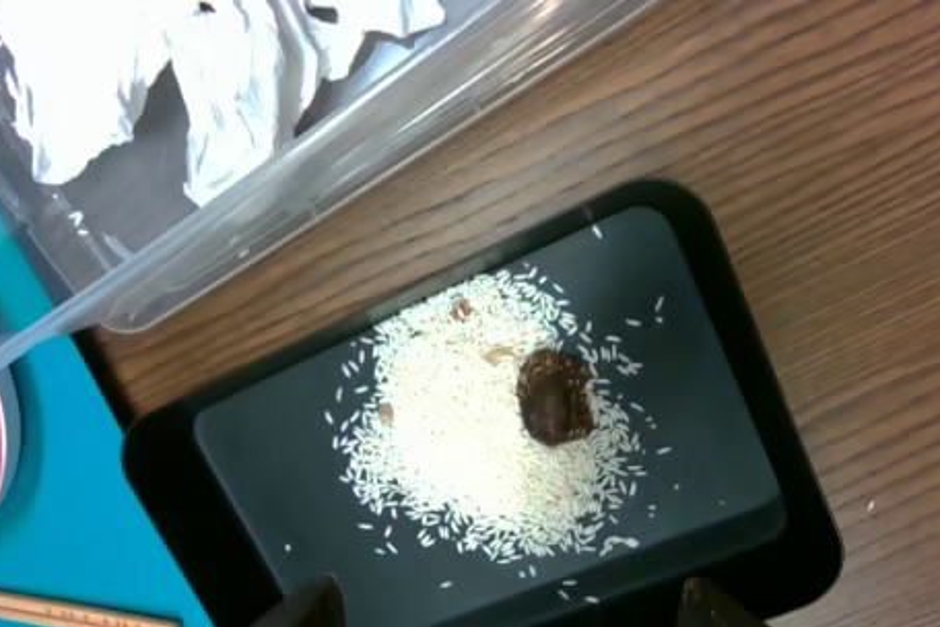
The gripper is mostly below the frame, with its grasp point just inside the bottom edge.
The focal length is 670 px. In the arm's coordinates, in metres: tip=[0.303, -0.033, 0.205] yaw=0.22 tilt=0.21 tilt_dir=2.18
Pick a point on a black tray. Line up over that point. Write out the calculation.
Black tray: at (266, 446)
Going straight down, the gripper lands at: (549, 338)
Gap right in the image ≈ -0.138 m
Gap up in the image ≈ -0.057 m
Image right, in the arm's axes = (cos(yaw), sin(yaw)) = (cos(0.22), sin(0.22)) = (0.976, 0.218)
Image up, in the arm's axes = (-sin(yaw), cos(yaw)) = (-0.218, 0.976)
Move = gap right × image right + gap up × image up = -0.138 × (0.976, 0.218) + (-0.057) × (-0.218, 0.976) = (-0.122, -0.086) m
Target = tip + move = (0.303, -0.033) + (-0.122, -0.086) = (0.181, -0.119) m
Distance to move = √((-0.122)² + (-0.086)²) = 0.149 m
Lined up already (within 0.02 m)? 0.149 ≥ 0.02, so no
